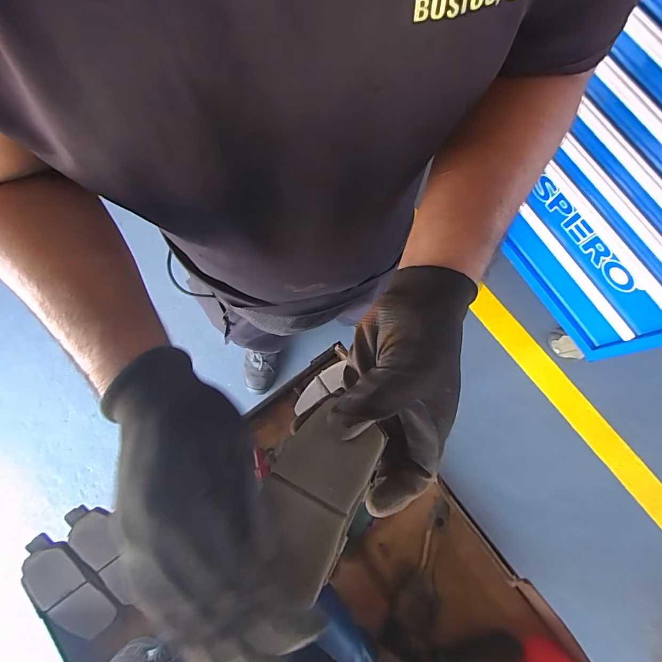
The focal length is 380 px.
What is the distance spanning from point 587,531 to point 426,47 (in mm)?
1687

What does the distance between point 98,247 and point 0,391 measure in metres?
1.390

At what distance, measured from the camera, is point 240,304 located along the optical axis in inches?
21.47

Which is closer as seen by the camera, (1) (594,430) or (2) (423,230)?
(2) (423,230)

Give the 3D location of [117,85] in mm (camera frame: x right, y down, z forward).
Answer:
(-94, -108, 169)

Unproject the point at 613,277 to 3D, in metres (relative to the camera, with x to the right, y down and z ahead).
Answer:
(0.706, -0.134, 0.954)

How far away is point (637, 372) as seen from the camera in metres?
1.728

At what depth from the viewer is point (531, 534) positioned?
4.642ft

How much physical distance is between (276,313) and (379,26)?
1.296 feet

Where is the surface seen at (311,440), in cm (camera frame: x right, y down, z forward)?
(-1.3, 6.9, 24.0)

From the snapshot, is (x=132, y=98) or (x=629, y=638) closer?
(x=132, y=98)

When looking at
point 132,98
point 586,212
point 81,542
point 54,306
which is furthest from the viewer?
point 586,212

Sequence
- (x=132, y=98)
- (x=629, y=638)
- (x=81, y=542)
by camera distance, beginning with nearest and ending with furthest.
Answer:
(x=132, y=98) → (x=81, y=542) → (x=629, y=638)

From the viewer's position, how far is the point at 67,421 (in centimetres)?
130.6

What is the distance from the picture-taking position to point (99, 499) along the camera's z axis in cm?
128.8

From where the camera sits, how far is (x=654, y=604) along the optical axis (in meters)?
1.259

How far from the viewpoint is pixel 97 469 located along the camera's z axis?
51.63 inches

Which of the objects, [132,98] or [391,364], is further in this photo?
[391,364]

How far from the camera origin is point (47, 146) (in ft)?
0.693

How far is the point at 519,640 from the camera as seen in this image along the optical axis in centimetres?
44.8

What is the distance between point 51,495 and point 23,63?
1.508 m

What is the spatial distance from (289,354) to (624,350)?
0.974 meters

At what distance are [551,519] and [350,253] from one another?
60.45 inches
